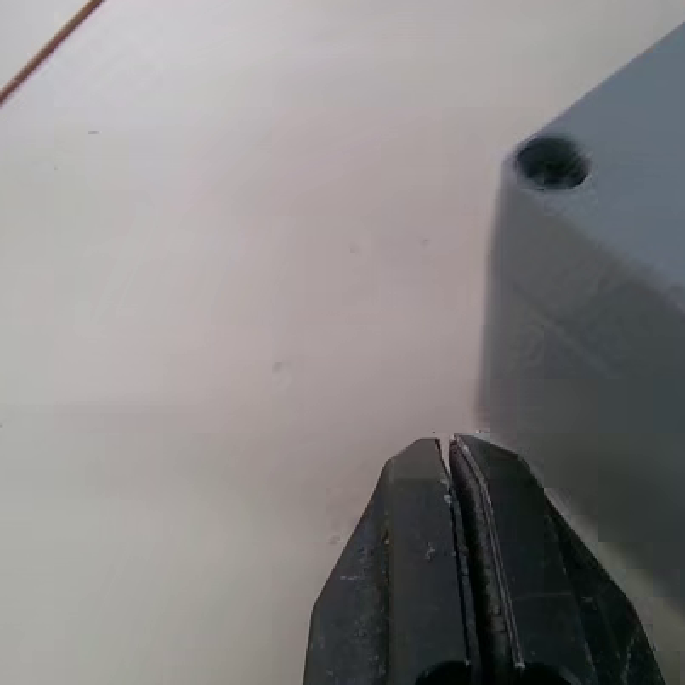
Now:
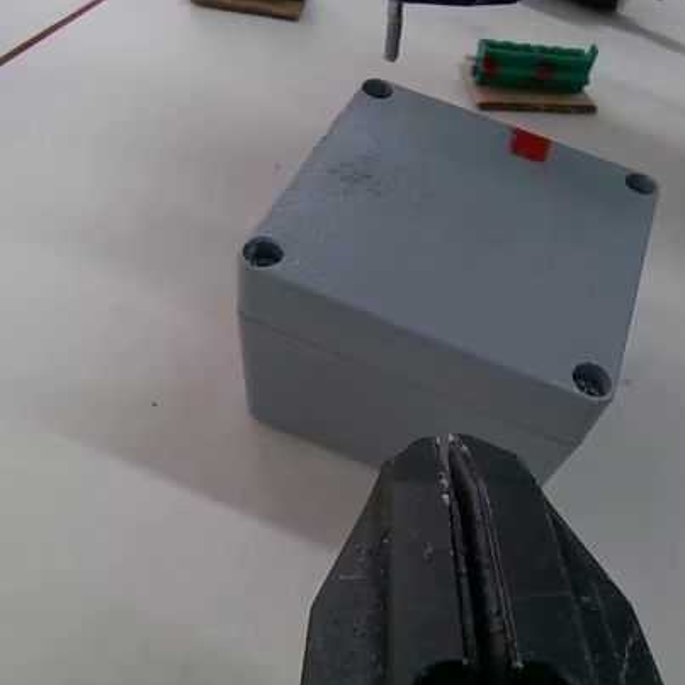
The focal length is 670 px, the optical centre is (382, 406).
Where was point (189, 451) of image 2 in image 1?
hidden
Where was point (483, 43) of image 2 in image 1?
out of view
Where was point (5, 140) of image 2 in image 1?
[78, 147]
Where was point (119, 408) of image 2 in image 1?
[300, 547]
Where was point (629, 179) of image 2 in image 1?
out of view
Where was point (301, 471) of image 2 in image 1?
hidden
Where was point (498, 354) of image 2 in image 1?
out of view
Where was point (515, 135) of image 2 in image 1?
out of view
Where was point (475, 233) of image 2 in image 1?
out of view
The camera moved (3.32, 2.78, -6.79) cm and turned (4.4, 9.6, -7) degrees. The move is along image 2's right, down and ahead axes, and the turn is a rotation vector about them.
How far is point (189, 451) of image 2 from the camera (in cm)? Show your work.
Same point in image 1: hidden, so can't triangulate
Depth ≈ 16.8 cm
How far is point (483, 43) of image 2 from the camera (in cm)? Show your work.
Same point in image 1: out of view, so can't triangulate
Depth ≈ 25.4 cm
